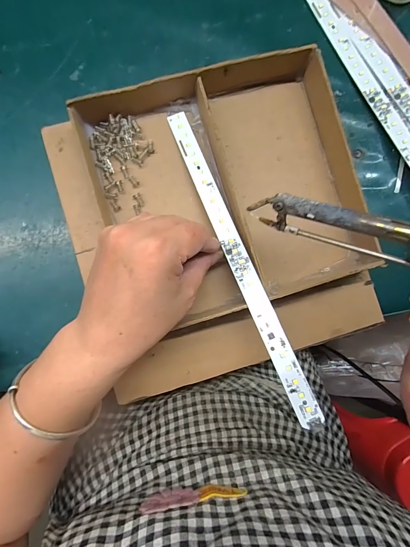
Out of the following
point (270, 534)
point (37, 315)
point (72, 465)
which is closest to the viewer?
point (270, 534)

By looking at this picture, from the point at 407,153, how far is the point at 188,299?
0.858 feet

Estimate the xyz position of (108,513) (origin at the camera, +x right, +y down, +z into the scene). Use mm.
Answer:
(-64, 159, 198)

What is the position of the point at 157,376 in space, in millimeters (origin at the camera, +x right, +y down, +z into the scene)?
(-42, 91, 262)

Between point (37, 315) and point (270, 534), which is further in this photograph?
point (37, 315)

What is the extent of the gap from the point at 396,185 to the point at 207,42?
9.28 inches

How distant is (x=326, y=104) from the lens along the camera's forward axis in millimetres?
271

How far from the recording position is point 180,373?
0.265 metres

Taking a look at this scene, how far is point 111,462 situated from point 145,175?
0.279m

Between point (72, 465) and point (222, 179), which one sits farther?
point (72, 465)

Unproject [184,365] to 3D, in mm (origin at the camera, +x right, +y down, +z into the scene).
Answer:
(-19, 82, 267)

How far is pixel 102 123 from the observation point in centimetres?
27.3

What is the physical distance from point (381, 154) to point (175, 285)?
258mm

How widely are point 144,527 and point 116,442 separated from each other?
13.3 cm

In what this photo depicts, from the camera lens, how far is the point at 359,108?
0.996ft

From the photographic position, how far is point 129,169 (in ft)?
0.900

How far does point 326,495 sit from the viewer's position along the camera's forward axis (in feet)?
0.682

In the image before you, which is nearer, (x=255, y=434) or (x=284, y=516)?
(x=284, y=516)

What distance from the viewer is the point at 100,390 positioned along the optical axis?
199 mm

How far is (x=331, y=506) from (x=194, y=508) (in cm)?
9.3

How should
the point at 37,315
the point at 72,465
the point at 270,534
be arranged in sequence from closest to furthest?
the point at 270,534 < the point at 37,315 < the point at 72,465

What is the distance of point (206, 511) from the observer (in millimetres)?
191

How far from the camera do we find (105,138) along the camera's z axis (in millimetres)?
272
